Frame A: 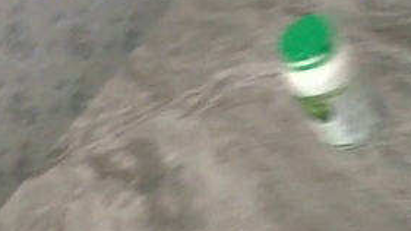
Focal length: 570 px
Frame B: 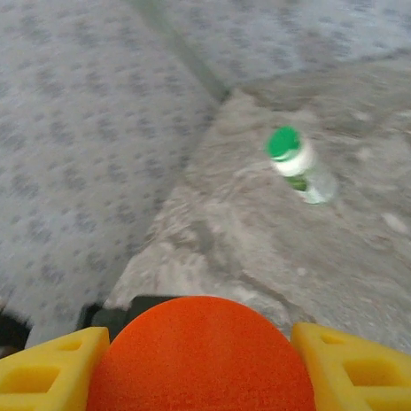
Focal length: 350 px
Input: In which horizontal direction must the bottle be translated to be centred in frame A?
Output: left
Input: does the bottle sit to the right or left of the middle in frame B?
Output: right
